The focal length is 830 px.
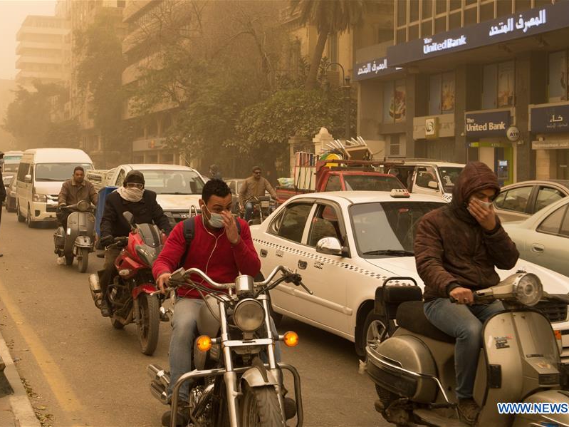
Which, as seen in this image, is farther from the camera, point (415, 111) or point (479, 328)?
point (415, 111)

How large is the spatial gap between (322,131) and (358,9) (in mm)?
9025

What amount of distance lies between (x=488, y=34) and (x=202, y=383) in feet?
88.9

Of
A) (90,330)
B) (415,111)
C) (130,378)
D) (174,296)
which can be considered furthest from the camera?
(415,111)

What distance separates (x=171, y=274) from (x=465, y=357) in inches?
69.8

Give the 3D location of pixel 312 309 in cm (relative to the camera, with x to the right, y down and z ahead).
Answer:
(28, 96, 828)

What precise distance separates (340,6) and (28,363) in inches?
1383

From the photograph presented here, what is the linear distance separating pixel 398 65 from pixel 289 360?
98.3ft

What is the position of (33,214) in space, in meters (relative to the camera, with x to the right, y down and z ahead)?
(-6.90, 0.02, 22.91)

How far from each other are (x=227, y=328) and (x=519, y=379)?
1.60 m

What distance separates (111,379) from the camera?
733 centimetres

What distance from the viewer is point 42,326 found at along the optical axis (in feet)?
31.7

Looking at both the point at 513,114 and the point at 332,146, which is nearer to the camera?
the point at 332,146

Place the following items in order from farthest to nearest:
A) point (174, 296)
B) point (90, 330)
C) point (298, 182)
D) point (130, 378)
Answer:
point (298, 182), point (90, 330), point (130, 378), point (174, 296)

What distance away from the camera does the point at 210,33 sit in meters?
48.8

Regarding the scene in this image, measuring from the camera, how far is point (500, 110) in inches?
1252

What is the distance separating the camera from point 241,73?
45608mm

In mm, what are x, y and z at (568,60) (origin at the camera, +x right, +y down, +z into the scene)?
(10104, -5419, 29507)

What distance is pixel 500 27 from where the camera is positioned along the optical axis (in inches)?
1150

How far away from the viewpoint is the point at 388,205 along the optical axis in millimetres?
8354

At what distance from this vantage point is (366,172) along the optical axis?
18521 millimetres

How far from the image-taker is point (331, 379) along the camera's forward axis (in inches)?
289

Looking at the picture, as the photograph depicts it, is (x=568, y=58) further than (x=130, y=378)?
Yes
